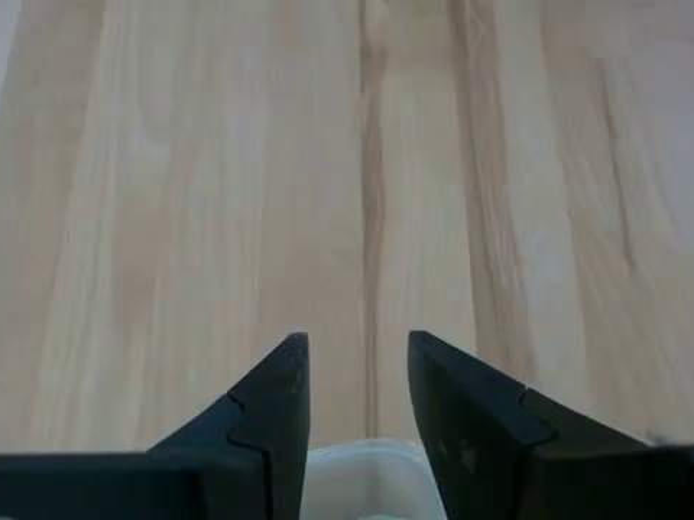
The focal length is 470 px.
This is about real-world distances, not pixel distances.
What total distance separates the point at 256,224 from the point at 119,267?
0.210 ft

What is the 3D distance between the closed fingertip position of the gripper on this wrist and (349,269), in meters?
0.097

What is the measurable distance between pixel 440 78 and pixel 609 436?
0.210 meters

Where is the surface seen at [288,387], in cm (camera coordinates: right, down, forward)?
(-1.0, 2.1, 7.6)

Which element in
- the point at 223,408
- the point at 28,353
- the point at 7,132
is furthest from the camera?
the point at 7,132

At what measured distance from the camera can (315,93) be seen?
0.234 metres

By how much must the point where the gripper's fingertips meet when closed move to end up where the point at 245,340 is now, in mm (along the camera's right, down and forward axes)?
(-45, 13, 84)

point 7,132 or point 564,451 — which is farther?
point 7,132

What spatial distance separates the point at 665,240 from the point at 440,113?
0.378 ft

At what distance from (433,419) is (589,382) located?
0.438 ft

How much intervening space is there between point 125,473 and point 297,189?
189mm

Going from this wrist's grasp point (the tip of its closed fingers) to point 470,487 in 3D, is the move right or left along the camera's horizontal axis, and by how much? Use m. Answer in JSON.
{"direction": "right", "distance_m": 0.018}

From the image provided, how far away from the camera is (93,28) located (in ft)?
0.795

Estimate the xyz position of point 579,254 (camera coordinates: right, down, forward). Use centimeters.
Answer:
(10.1, -0.2, 21.2)

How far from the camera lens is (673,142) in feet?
0.761

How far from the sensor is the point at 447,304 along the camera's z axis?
0.664 feet

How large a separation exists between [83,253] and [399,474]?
165mm

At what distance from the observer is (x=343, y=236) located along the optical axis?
0.690ft

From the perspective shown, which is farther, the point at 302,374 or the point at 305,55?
the point at 305,55

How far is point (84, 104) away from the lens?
0.745ft

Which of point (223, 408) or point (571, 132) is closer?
point (223, 408)

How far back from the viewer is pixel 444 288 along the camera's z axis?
0.671ft

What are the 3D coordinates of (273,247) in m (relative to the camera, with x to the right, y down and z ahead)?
(-0.033, -0.005, 0.207)

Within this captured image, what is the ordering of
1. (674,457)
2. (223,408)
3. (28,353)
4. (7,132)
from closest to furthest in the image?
(674,457)
(223,408)
(28,353)
(7,132)

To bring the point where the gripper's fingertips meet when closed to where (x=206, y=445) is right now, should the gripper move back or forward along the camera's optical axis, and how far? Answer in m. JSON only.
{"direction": "back", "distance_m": 0.052}

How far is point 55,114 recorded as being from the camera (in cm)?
22.5

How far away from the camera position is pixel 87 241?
20.4 centimetres
